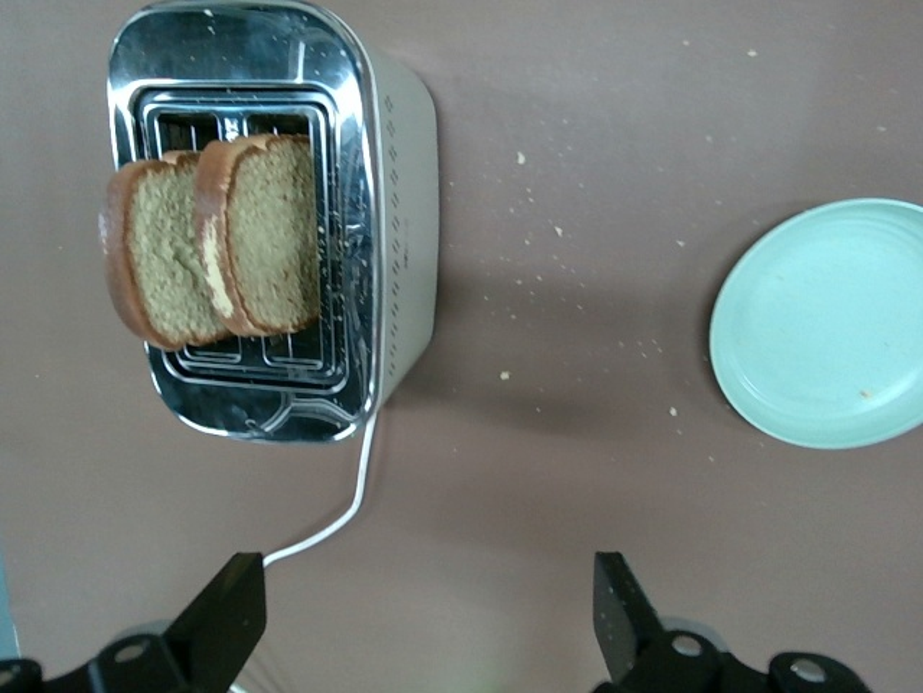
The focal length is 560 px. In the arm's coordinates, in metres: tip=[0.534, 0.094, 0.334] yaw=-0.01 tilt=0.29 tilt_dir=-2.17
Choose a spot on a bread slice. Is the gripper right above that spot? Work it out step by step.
Bread slice: pixel (254, 181)
Going straight down, the gripper lands at: (518, 297)
Gap right in the picture ≈ -0.117 m
Gap up in the picture ≈ 0.105 m
Picture right, in the arm's axes = (cos(yaw), sin(yaw)) = (cos(-0.01), sin(-0.01)) = (1.000, -0.010)
Picture up, in the arm's axes = (-sin(yaw), cos(yaw)) = (0.010, 1.000)
Move = gap right · picture right + gap up · picture up = -0.117 · (1.000, -0.010) + 0.105 · (0.010, 1.000) = (-0.116, 0.106) m
New position = tip + move = (0.534, 0.094) + (-0.116, 0.106) = (0.418, 0.200) m
Distance to move = √((-0.116)² + 0.106²) = 0.157 m
Lined up (within 0.02 m)? 0.157 ≥ 0.02, so no
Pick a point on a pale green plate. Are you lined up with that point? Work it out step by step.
Pale green plate: pixel (818, 311)
Going straight down, the gripper lands at: (518, 297)
Gap right in the picture ≈ 0.241 m
Gap up in the picture ≈ -0.005 m
Picture right, in the arm's axes = (cos(yaw), sin(yaw)) = (cos(-0.01), sin(-0.01)) = (1.000, -0.010)
Picture up, in the arm's axes = (-sin(yaw), cos(yaw)) = (0.010, 1.000)
Move = gap right · picture right + gap up · picture up = 0.241 · (1.000, -0.010) + (-0.005) · (0.010, 1.000) = (0.241, -0.007) m
New position = tip + move = (0.534, 0.094) + (0.241, -0.007) = (0.775, 0.087) m
Distance to move = √(0.241² + (-0.007)²) = 0.241 m
Lined up (within 0.02 m)? 0.241 ≥ 0.02, so no
